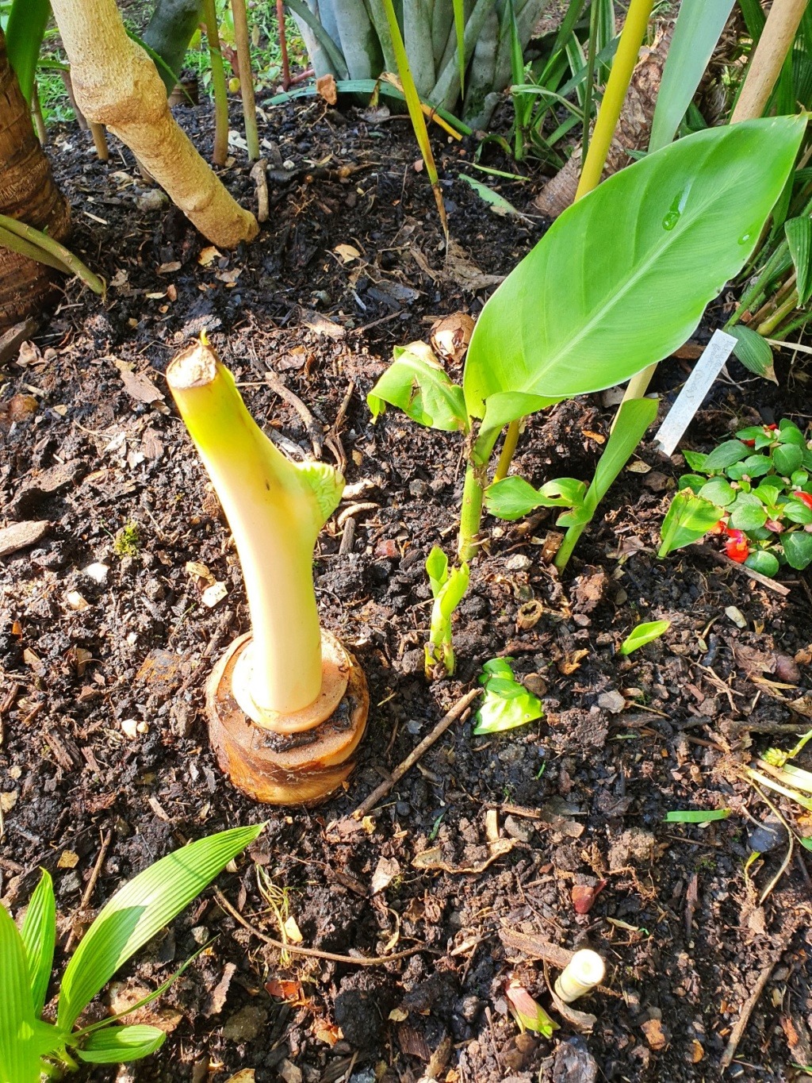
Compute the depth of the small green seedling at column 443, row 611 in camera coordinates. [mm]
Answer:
The distance between the lens and the small green seedling at column 443, row 611 is 586 mm.
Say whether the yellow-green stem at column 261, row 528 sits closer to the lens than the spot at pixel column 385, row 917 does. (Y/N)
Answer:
Y
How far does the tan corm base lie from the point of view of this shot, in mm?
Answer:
The distance from the camera to the tan corm base is 581 mm.
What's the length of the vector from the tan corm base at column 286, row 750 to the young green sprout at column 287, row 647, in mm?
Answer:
As the crow flies, the tan corm base at column 286, row 750 to the young green sprout at column 287, row 647 is 94 mm.
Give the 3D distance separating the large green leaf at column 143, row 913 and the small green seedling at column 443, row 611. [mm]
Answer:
Taking depth into account, the large green leaf at column 143, row 913 and the small green seedling at column 443, row 611 are 250 mm apart.
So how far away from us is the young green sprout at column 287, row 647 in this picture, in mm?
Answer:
From the lens, the young green sprout at column 287, row 647 is about 522 mm away.
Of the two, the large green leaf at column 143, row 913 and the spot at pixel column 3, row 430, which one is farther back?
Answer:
Of the large green leaf at column 143, row 913 and the spot at pixel column 3, row 430, the one sitting further away is the spot at pixel column 3, row 430.
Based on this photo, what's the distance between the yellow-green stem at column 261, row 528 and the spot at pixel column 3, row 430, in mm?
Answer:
The distance from the yellow-green stem at column 261, row 528 to the spot at pixel column 3, row 430 is 442 mm.
